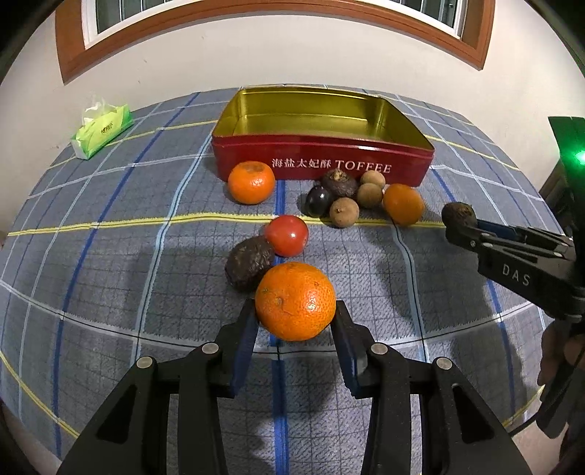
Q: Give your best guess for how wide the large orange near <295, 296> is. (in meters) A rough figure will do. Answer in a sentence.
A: To fit around the large orange near <295, 296>, the fingers should spread 0.04 metres.
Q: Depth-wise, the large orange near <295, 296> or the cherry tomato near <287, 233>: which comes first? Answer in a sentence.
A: Between the large orange near <295, 296> and the cherry tomato near <287, 233>, the one that comes first in depth is the large orange.
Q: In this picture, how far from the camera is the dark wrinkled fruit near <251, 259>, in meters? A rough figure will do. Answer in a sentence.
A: The depth at the dark wrinkled fruit near <251, 259> is 0.14 metres.
